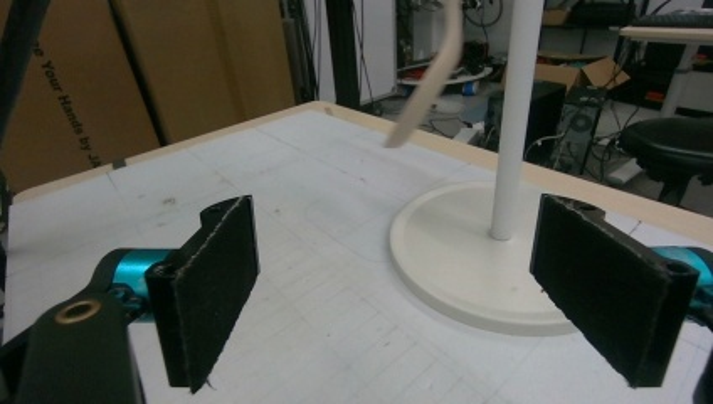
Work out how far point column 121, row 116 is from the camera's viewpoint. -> 151.8 centimeters.
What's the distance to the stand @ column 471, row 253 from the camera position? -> About 32.2 centimeters from the camera.
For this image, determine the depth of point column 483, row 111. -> About 264.6 centimeters.
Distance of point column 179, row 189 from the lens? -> It's about 50.4 centimeters away.
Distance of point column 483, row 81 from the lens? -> Somewhere near 323.8 centimeters.
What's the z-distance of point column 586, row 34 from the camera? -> The camera is 283.7 centimeters from point column 586, row 34.
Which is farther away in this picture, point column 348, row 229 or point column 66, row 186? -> It's point column 66, row 186.
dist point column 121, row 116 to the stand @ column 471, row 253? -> Looks like 166.0 centimeters.
